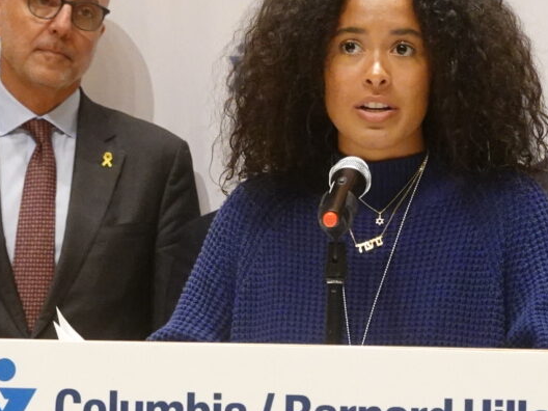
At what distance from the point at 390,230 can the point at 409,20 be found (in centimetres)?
32

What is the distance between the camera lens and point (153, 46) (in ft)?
13.3

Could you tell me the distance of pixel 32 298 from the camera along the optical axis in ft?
11.3

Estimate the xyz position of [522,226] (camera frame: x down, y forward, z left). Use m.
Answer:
(0.03, 2.18, -0.35)

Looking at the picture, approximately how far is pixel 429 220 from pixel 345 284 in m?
0.20

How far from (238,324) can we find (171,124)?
1853 millimetres

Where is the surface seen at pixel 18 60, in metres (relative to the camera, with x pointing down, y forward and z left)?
(-0.33, 3.64, 0.58)

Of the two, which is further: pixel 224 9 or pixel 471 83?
pixel 224 9

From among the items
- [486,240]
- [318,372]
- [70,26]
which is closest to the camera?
[318,372]

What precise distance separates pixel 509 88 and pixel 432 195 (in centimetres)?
22

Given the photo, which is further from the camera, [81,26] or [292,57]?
[81,26]

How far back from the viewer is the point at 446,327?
2.12m

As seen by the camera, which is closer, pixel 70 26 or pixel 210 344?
pixel 210 344

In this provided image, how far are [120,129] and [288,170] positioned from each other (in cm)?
140

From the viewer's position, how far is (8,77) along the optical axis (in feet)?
12.2

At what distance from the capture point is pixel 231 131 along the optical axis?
8.10ft

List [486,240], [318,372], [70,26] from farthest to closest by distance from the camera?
[70,26], [486,240], [318,372]

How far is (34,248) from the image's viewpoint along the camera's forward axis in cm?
349

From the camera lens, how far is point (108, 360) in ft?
5.59

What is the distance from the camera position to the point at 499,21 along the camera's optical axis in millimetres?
2370

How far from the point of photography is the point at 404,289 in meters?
2.15

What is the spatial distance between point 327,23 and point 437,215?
1.12 ft

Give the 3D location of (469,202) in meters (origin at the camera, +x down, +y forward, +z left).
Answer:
(0.00, 2.22, -0.28)
